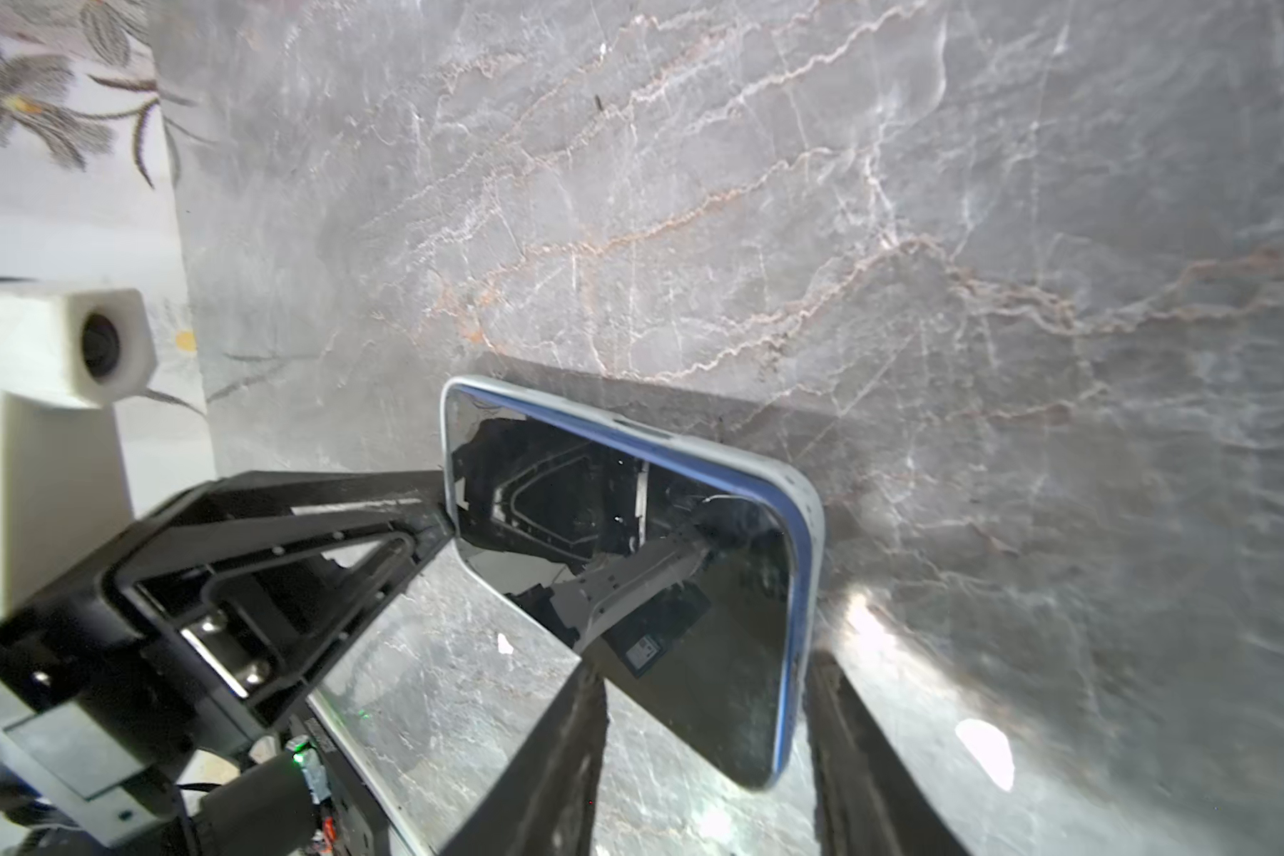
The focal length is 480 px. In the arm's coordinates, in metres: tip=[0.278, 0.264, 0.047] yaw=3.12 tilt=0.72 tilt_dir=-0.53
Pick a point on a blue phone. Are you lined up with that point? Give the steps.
Blue phone: pixel (649, 539)
Going straight down, the gripper lands at: (753, 634)
Gap right in the picture ≈ -0.029 m
Gap up in the picture ≈ 0.014 m
Picture right, in the arm's axes = (cos(yaw), sin(yaw)) = (cos(3.12), sin(3.12)) = (-1.000, 0.022)
Picture up, in the arm's axes = (-sin(yaw), cos(yaw)) = (-0.022, -1.000)
Move = gap right * picture right + gap up * picture up = -0.029 * (-1.000, 0.022) + 0.014 * (-0.022, -1.000) = (0.029, -0.015) m
Target = tip + move = (0.278, 0.264) + (0.029, -0.015) = (0.307, 0.249) m
Length of the move = sqrt(0.029^2 + (-0.015)^2) = 0.033 m
Lined up (within 0.02 m)? 0.033 >= 0.02, so no
